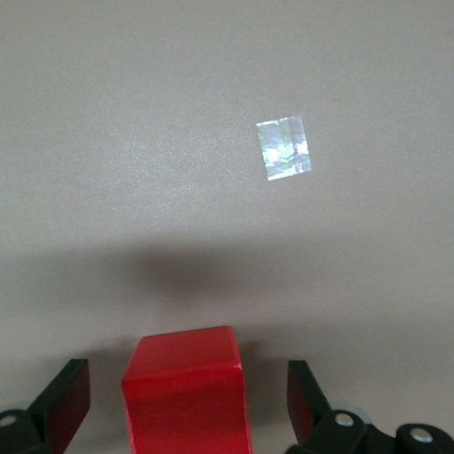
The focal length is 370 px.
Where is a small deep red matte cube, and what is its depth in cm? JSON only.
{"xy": [182, 380], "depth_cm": 14.6}
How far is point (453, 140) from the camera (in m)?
0.196
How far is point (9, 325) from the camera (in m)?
0.187
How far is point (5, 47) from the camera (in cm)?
18.1
